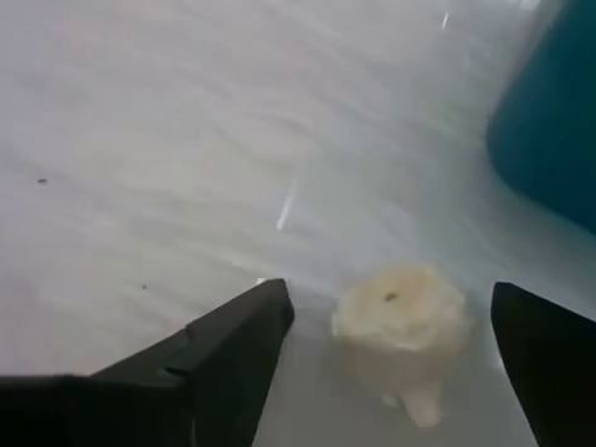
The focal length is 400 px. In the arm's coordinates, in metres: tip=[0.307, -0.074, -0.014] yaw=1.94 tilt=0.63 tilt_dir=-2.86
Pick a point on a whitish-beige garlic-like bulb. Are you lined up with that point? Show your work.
Whitish-beige garlic-like bulb: pixel (397, 316)
Going straight down, the gripper lands at: (392, 293)
Gap right in the image ≈ -0.001 m
Gap up in the image ≈ -0.006 m
Image right, in the arm's axes = (cos(yaw), sin(yaw)) = (cos(1.94), sin(1.94)) = (-0.361, 0.933)
Image up, in the arm's axes = (-sin(yaw), cos(yaw)) = (-0.933, -0.361)
Move = gap right × image right + gap up × image up = -0.001 × (-0.361, 0.933) + (-0.006) × (-0.933, -0.361) = (0.006, 0.001) m
New position = tip + move = (0.307, -0.074) + (0.006, 0.001) = (0.313, -0.073) m
Length of the move = √(0.006² + 0.001²) = 0.006 m
Lined up (within 0.02 m)? 0.006 < 0.02, so yes
